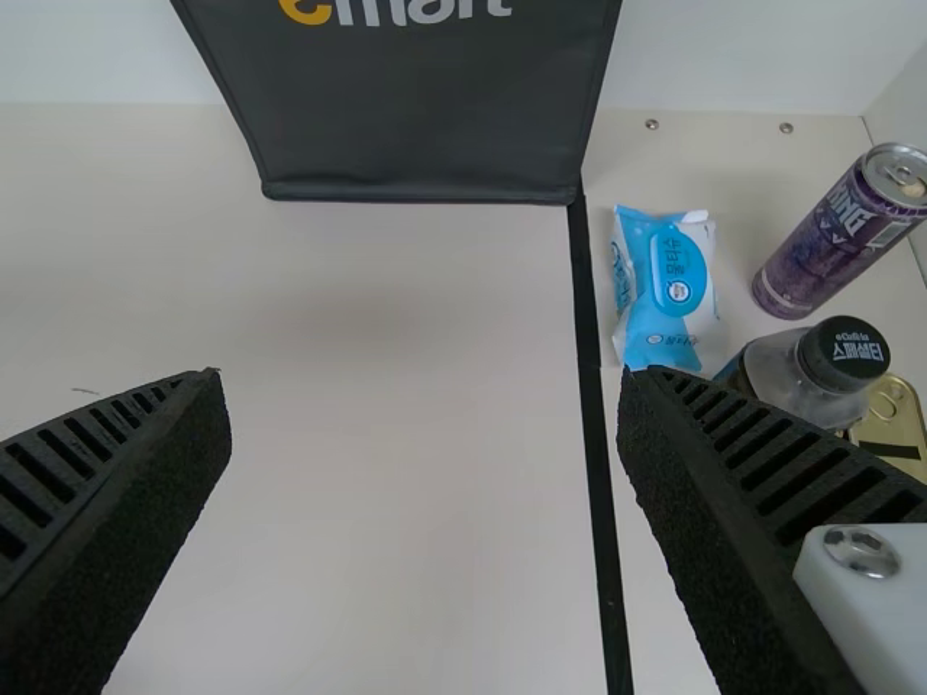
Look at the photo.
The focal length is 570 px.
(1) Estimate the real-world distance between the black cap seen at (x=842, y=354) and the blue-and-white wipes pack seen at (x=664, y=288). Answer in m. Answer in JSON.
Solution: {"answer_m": 0.156}
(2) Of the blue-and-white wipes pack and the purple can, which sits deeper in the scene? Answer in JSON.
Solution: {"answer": "blue-and-white wipes pack"}
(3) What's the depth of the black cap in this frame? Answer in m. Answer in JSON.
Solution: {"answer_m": 0.294}
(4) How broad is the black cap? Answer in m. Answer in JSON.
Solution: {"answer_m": 0.041}
